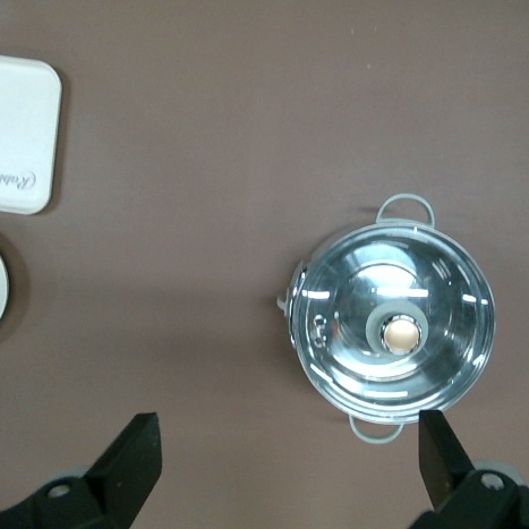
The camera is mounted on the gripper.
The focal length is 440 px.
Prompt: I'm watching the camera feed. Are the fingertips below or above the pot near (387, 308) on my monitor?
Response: Below

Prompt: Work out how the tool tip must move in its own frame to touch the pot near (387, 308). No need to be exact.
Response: Right: 0.09m / down: 0.03m / forward: 0.33m

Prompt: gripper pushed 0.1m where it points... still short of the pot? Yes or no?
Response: Yes

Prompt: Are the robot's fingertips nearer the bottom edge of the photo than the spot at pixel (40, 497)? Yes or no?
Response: No

